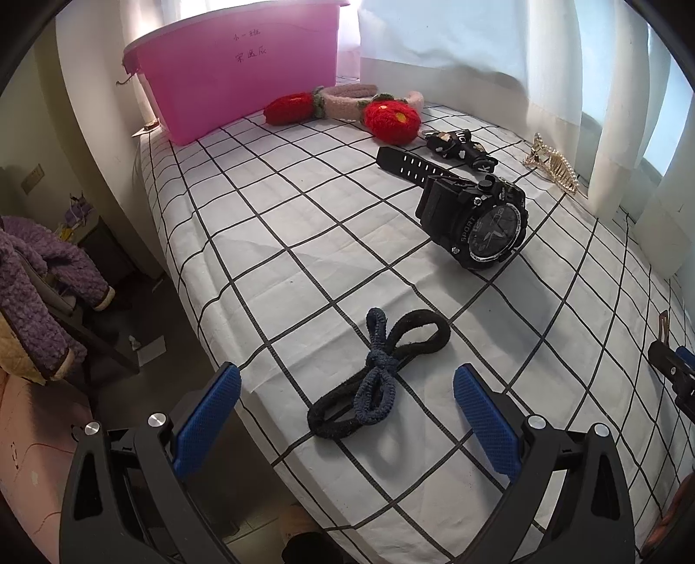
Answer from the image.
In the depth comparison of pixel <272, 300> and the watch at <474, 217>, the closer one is the watch at <474, 217>.
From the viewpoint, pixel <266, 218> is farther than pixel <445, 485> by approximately 0.091 meters.
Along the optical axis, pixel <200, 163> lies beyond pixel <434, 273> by 0.094 meters.
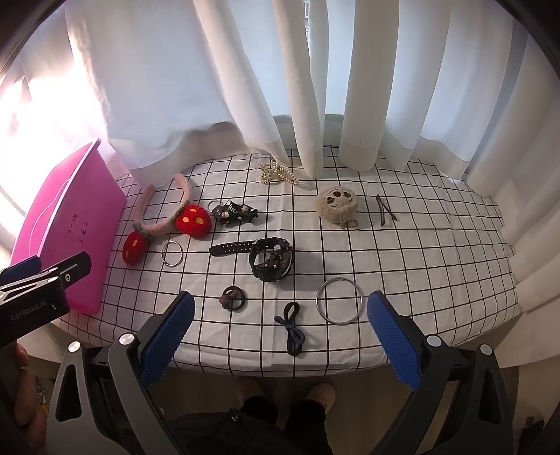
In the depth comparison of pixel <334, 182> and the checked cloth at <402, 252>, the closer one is the checked cloth at <402, 252>.
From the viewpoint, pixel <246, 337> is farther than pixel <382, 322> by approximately 0.193 meters.
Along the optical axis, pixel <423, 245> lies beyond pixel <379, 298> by 0.237 meters.
